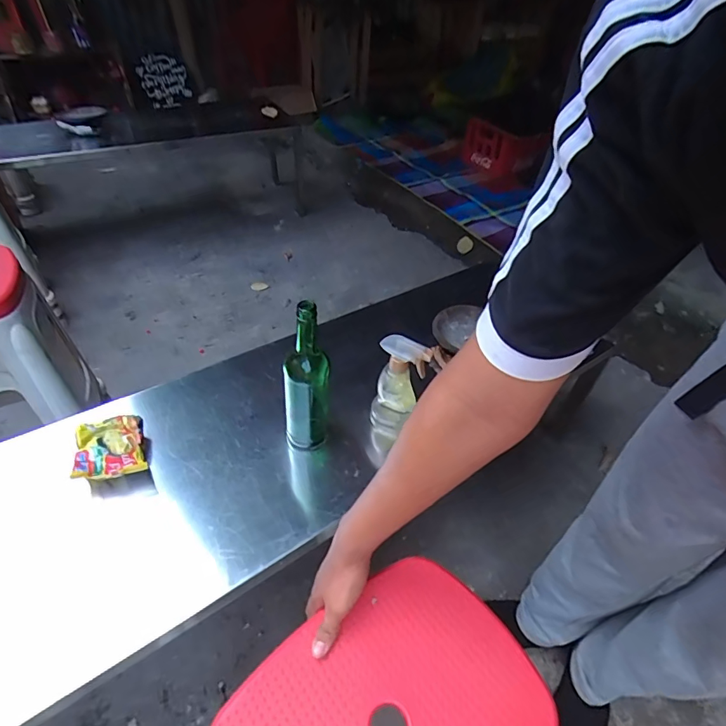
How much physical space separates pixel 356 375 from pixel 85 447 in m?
0.456

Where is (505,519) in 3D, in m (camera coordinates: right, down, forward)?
(0.327, 0.359, 1.045)

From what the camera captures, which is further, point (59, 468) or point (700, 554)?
point (59, 468)

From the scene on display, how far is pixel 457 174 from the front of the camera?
2.500 metres

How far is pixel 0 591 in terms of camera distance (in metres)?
0.647

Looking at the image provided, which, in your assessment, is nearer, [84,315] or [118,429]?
[118,429]

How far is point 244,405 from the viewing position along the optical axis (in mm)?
802

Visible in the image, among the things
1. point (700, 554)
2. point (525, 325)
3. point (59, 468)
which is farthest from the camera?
point (59, 468)

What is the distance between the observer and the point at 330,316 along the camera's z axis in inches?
64.42

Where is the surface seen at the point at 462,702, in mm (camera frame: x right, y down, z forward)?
(105, 357, 480)

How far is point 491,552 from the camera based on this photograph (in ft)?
3.304

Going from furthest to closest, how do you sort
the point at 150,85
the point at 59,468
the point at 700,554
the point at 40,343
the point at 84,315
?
the point at 150,85 → the point at 84,315 → the point at 40,343 → the point at 59,468 → the point at 700,554

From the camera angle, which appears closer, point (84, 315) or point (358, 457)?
point (358, 457)

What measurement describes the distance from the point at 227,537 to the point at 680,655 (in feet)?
2.053

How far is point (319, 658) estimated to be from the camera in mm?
489

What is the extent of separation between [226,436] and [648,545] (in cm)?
63.4

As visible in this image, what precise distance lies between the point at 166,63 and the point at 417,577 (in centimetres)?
245.0

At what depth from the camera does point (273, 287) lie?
164.6cm

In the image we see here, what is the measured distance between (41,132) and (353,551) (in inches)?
57.13

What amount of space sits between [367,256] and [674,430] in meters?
1.490

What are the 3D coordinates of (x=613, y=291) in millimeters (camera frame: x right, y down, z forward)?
(147, -42, 266)

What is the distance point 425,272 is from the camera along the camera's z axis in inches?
73.17

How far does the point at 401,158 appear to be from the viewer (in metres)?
2.606
